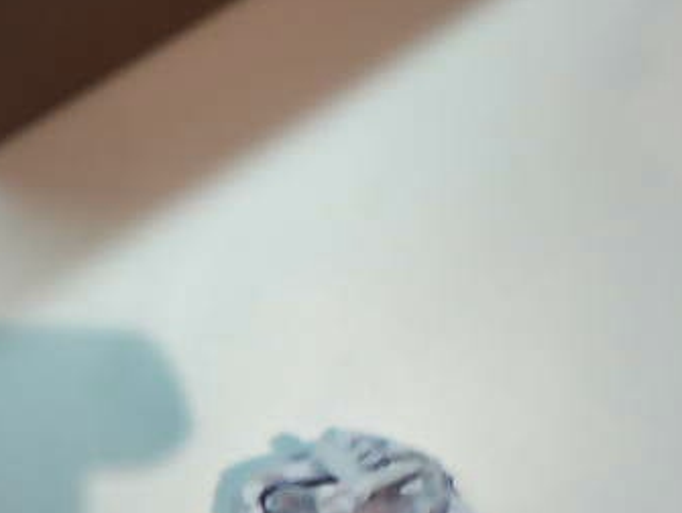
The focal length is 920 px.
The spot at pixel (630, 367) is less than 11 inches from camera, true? yes
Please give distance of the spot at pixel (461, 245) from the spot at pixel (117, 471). 3.4 inches
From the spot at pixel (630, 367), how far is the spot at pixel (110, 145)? 4.8 inches
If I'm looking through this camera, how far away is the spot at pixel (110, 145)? 7.7 inches
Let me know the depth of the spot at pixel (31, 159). 7.6 inches
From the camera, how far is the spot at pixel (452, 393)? 7.6 inches
